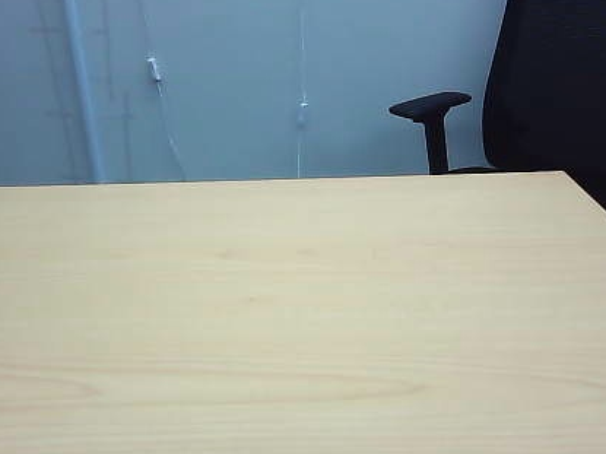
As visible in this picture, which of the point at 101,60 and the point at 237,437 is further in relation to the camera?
the point at 101,60

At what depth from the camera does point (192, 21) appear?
5.949 feet

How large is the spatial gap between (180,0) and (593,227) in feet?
4.738

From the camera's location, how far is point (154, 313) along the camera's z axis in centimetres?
49.0

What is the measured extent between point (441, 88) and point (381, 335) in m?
1.616

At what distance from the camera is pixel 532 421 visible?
1.215ft

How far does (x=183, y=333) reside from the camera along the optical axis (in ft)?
1.519

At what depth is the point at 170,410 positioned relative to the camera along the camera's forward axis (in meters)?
0.383

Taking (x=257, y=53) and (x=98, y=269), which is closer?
(x=98, y=269)

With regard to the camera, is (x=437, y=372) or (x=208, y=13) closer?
(x=437, y=372)

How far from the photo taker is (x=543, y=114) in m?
1.760

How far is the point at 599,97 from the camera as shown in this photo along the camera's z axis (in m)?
1.659

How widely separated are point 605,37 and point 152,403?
62.11 inches

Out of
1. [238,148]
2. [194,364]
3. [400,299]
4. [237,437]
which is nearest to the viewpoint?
[237,437]

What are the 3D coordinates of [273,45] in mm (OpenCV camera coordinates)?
(-82, -503, 1860)

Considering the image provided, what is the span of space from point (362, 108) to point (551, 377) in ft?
5.297

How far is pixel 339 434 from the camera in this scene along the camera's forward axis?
1.187ft

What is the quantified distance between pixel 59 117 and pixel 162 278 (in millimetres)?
1513

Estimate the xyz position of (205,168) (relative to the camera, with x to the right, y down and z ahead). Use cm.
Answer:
(-29.5, -17.6, 199.3)

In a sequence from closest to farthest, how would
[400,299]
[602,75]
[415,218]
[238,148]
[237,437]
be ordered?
[237,437], [400,299], [415,218], [602,75], [238,148]

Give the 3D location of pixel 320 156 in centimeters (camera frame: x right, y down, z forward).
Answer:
(5.3, -21.1, 201.0)

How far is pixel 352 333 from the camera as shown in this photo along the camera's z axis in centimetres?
45.8

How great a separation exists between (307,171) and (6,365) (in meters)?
1.628
